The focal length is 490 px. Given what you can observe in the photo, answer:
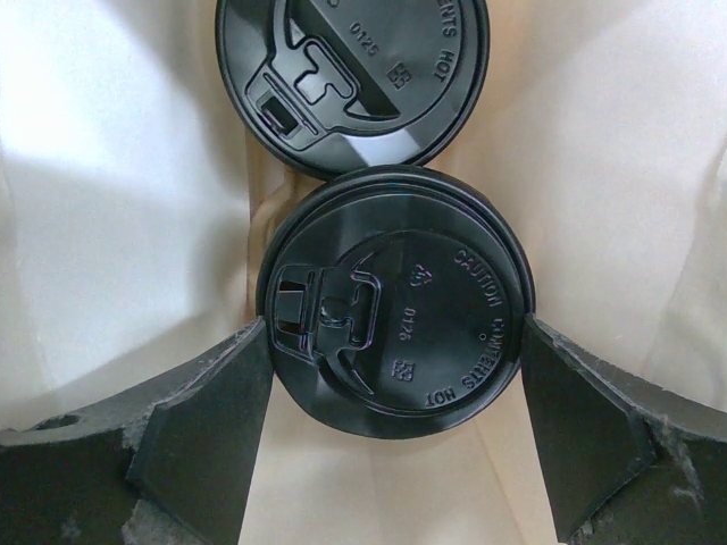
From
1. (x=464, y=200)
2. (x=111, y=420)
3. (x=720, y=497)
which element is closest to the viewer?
(x=720, y=497)

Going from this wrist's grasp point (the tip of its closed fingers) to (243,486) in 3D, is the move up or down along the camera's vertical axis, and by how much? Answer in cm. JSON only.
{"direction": "down", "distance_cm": 3.4}

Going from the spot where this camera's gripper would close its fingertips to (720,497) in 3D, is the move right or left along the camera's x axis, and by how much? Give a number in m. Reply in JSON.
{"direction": "right", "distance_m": 0.031}

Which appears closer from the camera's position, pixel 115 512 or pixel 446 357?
pixel 115 512

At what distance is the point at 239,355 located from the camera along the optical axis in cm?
11.7

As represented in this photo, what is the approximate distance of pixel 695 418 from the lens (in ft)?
0.23

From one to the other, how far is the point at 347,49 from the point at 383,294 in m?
0.07

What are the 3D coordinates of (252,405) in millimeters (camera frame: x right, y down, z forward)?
(-28, 34, 127)

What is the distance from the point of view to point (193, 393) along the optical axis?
0.09m

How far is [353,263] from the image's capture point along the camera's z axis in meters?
0.13

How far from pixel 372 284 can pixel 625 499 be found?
7.8 cm

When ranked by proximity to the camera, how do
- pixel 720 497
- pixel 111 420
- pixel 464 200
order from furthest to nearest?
pixel 464 200 → pixel 111 420 → pixel 720 497

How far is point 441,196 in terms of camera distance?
0.13 meters

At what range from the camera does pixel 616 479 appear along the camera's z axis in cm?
7.9

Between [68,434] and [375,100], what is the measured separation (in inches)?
4.18

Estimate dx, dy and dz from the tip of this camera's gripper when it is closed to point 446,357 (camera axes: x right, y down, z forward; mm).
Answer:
(13, 7, -12)

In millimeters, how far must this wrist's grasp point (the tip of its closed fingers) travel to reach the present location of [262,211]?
66

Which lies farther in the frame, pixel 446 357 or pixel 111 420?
pixel 446 357

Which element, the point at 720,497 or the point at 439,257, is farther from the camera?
the point at 439,257

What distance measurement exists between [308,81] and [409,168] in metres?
0.04

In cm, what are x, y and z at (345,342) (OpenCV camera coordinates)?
(-0.5, 2.0, 13.9)

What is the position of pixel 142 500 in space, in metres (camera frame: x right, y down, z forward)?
(-0.032, 0.034, 0.075)

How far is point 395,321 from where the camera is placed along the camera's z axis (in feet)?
0.45

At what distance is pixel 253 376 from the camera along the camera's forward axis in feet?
0.42

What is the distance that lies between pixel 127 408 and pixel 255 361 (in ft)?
0.15

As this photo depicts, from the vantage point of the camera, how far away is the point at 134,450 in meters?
0.07
